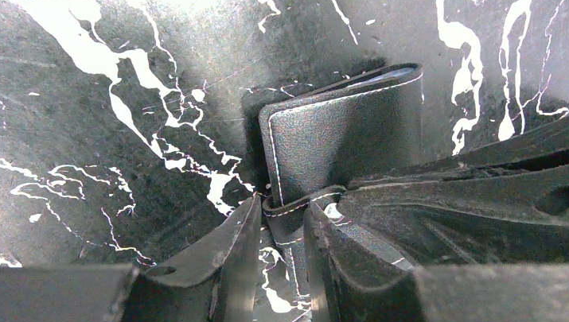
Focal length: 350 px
Measured from the camera, the closer of the surface at (520, 200) and the surface at (261, 265) is the surface at (520, 200).
Between the surface at (383, 72) and the surface at (202, 81), the lens is nearest to the surface at (202, 81).
In this image, the depth of the surface at (298, 64) is roughly 14.1 centimetres.
